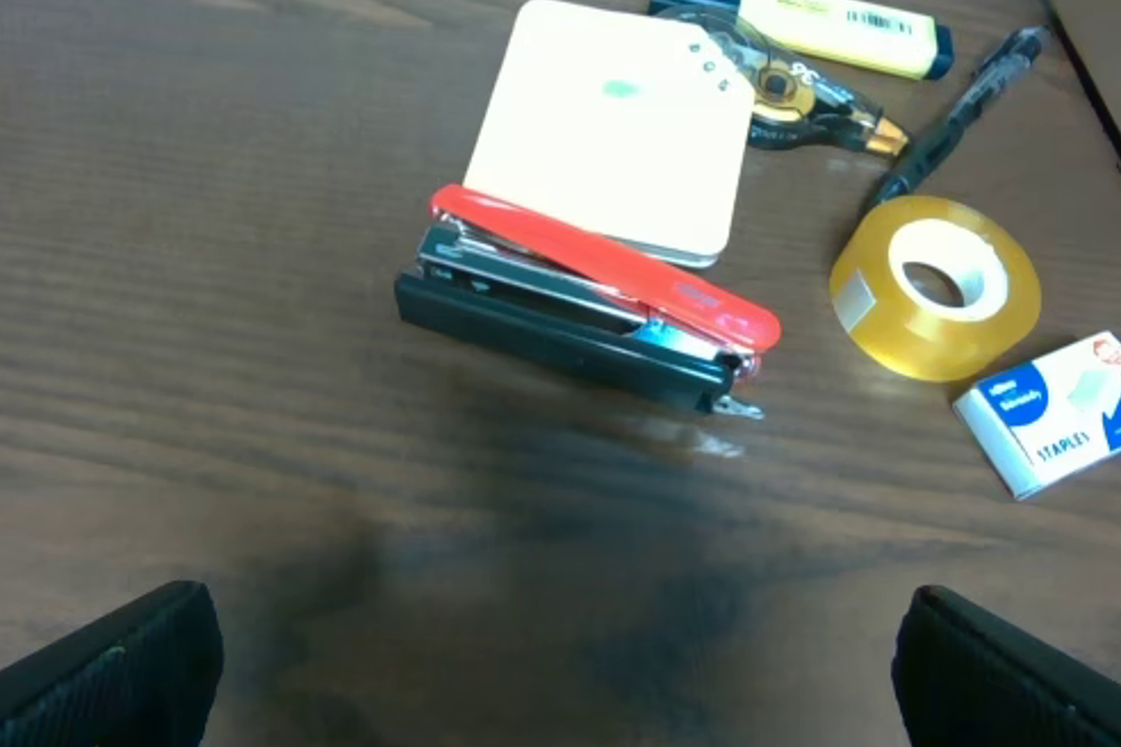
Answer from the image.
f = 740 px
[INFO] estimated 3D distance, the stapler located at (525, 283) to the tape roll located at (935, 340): 115 mm
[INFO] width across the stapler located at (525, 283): 37 mm
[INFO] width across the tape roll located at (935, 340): 53 mm
